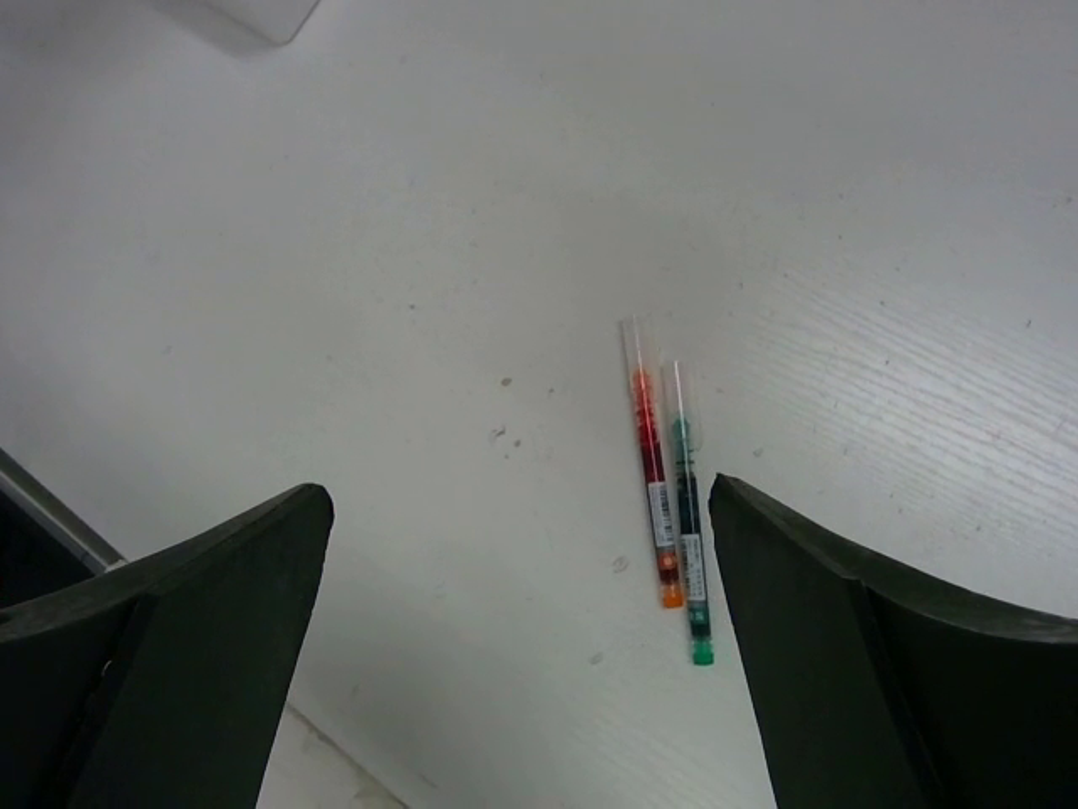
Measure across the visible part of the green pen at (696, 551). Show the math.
Real span ≈ 14.1 cm
Endpoints: (676, 361), (709, 664)
Span in the image = √((709 - 676)² + (664 - 361)²) = 305 px
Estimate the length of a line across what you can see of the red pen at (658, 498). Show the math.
Real span ≈ 14.1 cm
Endpoints: (633, 317), (674, 608)
Span in the image = √((674 - 633)² + (608 - 317)²) = 294 px
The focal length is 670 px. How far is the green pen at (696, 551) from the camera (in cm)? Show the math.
Distance = focal length · real span / span in the image = 670 · 14.1 / 305 = 31.0 cm
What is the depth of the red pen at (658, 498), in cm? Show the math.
Distance = focal length · real span / span in the image = 670 · 14.1 / 294 = 32.1 cm
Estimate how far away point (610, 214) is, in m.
0.347
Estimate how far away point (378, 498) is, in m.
0.355
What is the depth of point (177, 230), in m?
0.417
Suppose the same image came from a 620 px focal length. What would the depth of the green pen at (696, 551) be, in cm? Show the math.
Distance = focal length · real span / span in the image = 620 · 14.1 / 305 = 28.7 cm
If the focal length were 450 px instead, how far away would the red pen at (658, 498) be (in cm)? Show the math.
Distance = focal length · real span / span in the image = 450 · 14.1 / 294 = 21.6 cm
